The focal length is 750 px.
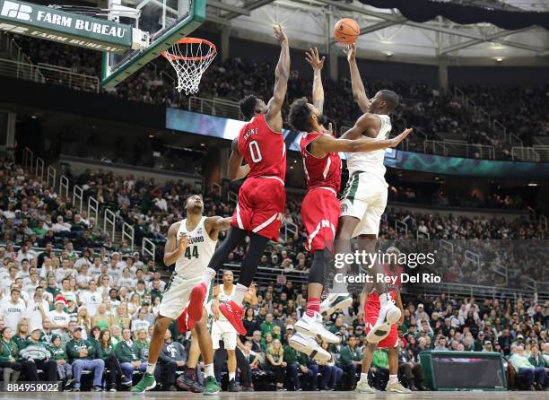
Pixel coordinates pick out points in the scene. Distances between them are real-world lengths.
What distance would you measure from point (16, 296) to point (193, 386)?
17.2 feet

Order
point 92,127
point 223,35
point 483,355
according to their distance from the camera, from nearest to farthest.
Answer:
1. point 483,355
2. point 92,127
3. point 223,35

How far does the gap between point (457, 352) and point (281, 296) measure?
17.1ft

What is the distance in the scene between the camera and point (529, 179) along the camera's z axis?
106ft

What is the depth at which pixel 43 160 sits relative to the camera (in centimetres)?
2625

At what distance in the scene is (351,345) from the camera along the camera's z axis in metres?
15.7

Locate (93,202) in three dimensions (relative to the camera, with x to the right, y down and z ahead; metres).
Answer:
(-5.55, 0.07, 22.94)

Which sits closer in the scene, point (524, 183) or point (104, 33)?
point (104, 33)

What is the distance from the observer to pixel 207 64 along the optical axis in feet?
44.5

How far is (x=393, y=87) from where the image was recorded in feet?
117

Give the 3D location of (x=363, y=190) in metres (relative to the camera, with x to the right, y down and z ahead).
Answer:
(0.89, -0.09, 7.43)

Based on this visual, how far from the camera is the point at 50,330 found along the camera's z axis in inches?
494

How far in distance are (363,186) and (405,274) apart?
33.5ft

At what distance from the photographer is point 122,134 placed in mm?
28188

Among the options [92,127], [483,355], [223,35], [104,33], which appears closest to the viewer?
[104,33]

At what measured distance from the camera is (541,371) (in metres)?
16.8

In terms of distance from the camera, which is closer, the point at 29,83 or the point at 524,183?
the point at 29,83

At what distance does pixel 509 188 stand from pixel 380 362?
22.5 meters

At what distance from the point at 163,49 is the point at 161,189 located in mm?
15224

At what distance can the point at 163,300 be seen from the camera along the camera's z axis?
830cm

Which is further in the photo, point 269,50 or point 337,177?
point 269,50

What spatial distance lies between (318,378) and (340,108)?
700 inches

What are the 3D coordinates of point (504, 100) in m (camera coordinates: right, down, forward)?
(11.23, -4.84, 36.50)
